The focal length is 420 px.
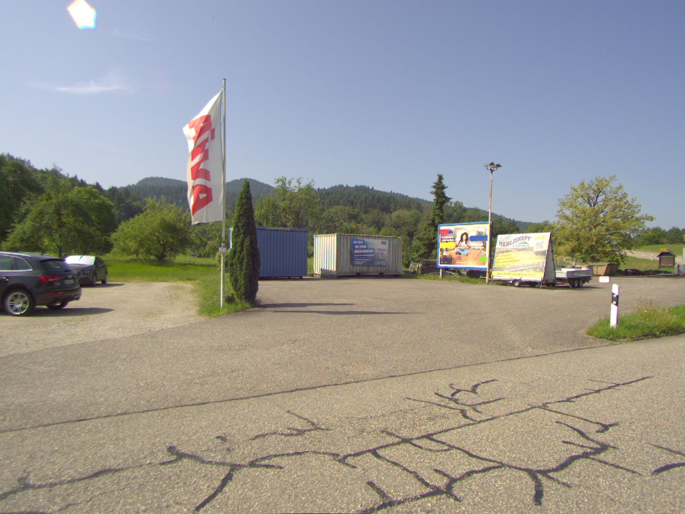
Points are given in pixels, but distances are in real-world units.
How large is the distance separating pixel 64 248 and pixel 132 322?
39189mm

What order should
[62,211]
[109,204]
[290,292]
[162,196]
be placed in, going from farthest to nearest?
[109,204] → [62,211] → [162,196] → [290,292]

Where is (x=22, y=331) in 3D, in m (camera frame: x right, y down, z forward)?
(-6.37, 1.43, 8.01)

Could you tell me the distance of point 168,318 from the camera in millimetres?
10031

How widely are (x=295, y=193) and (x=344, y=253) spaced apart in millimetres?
16815

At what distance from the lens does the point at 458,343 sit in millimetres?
8304

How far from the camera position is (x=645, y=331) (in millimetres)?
10439

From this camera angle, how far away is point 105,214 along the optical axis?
3013 inches

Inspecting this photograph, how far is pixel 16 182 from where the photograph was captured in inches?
1910

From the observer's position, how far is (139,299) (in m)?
14.5

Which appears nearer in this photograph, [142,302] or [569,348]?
[569,348]

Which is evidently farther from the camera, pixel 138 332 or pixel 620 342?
pixel 620 342

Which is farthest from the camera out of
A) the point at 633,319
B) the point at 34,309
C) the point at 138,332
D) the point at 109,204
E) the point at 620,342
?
the point at 109,204

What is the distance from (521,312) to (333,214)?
32.1 metres

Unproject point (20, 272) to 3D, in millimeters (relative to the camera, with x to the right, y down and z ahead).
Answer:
(-8424, 396, 10552)

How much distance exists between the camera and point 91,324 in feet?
28.7

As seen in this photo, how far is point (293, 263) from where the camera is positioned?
25.1 metres

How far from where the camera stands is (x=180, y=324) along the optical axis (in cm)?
874

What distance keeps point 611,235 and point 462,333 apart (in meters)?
47.1

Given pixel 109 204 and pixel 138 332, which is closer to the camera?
pixel 138 332

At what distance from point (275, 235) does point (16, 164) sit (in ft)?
135

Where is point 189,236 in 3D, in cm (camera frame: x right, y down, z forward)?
(-1339, -172, 3620)

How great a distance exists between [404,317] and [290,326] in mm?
3391
